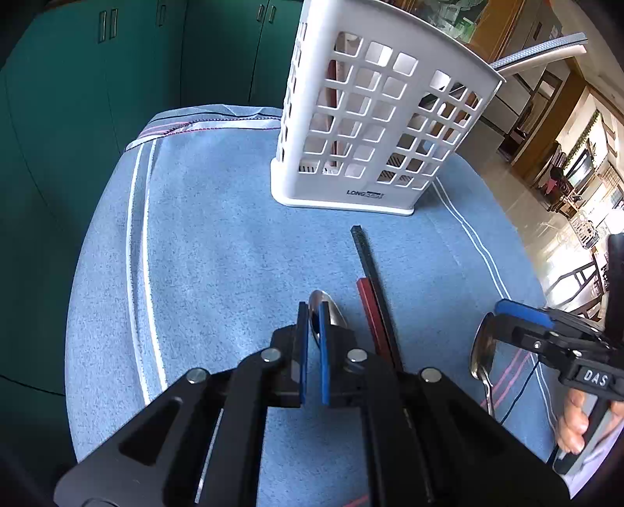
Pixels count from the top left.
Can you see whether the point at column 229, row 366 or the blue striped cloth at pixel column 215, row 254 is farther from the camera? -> The blue striped cloth at pixel column 215, row 254
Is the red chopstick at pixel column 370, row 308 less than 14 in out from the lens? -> Yes
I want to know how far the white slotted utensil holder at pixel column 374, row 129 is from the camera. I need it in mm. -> 139 mm
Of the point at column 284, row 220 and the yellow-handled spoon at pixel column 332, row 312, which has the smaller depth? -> The yellow-handled spoon at pixel column 332, row 312
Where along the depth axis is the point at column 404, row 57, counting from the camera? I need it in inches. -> 3.7 in
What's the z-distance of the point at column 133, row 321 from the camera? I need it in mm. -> 106 mm
